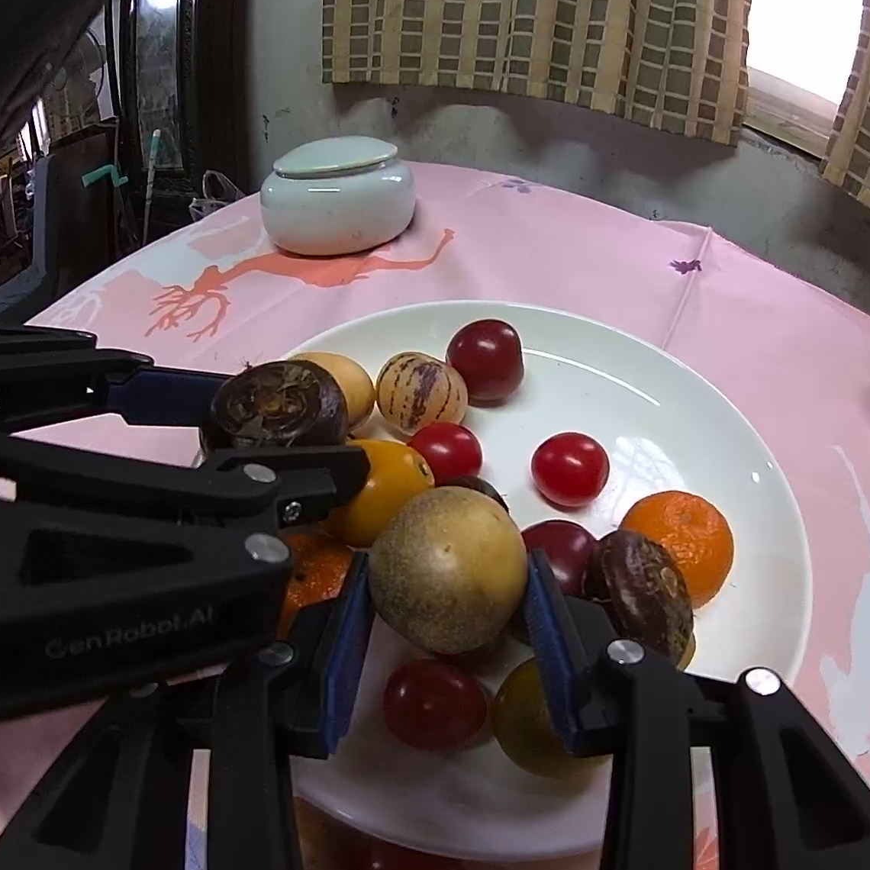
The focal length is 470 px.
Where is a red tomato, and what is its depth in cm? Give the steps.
Position in the image: (571, 468)
Edges: (543, 495), (597, 442)
Size in pixels = √((597 - 543)² + (495 - 442)²) = 76 px
True size ≈ 3.1 cm
Distance from the camera = focal length · true size / size in pixels = 470 · 3.1 / 76 = 19.2 cm
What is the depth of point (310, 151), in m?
0.328
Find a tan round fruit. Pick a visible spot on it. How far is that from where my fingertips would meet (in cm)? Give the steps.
Where the fingertips would meet: at (456, 575), depth ≈ 12.9 cm
Tan round fruit: at (448, 565), depth ≈ 10.0 cm
Forward = object depth - fingertip depth = 10.0 - 12.9 = -2.9 cm
Right of the fingertips ≈ -0.2 cm
Down from the fingertips ≈ -1.0 cm
Total distance = √(forward² + right² + down²) = √((-2.9)² + (-0.2)² + (-1.0)²) = 3.1 cm
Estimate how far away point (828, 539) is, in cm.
18.6
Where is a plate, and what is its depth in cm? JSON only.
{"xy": [668, 431], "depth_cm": 21.9}
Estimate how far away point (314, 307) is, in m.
0.300
